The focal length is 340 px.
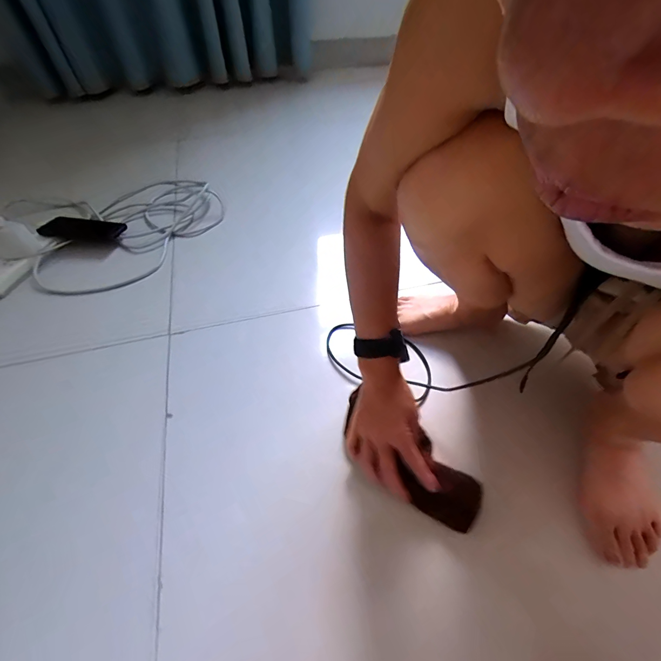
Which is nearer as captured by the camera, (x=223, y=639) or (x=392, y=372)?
(x=392, y=372)

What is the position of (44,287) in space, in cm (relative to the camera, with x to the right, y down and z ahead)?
(-57.6, -8.7, 68.7)

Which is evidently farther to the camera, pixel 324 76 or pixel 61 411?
pixel 324 76

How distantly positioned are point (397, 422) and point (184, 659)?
18.45 inches

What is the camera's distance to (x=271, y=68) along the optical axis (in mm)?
1523

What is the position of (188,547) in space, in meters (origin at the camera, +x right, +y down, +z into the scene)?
(-0.234, 0.359, 0.565)

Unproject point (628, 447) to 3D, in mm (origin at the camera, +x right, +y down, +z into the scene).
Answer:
(375, 148, 429)

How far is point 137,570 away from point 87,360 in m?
0.35

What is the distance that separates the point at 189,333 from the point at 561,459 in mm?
650

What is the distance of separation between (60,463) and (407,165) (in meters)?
0.68

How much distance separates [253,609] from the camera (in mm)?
541

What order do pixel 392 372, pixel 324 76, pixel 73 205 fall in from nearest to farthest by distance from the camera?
pixel 392 372 → pixel 73 205 → pixel 324 76

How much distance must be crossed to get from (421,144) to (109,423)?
63.8 centimetres

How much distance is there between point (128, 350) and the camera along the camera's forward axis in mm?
613

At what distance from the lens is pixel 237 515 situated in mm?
607

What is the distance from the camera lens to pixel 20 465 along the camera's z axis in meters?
0.55

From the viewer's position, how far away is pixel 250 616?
0.54 m

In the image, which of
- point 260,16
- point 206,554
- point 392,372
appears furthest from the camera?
point 260,16

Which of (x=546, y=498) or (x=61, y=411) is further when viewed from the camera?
(x=61, y=411)

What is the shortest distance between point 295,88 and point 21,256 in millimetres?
1296

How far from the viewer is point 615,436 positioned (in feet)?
1.43

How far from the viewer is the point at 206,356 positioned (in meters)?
0.62

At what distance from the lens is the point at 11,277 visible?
71.4 centimetres
